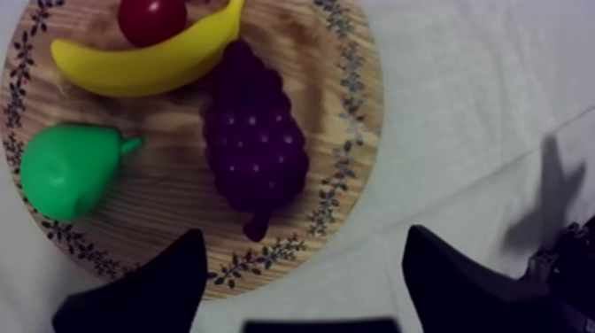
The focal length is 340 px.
The green pear at (65, 169) from the yellow banana at (142, 66), distance in m? Round it. Answer: 0.08m
The green pear at (65, 169) or the round wooden board at (177, 190), farther from camera? Answer: the round wooden board
camera to the surface at (579, 47) distance pls
(Unit: m) Round it. Answer: 0.31m
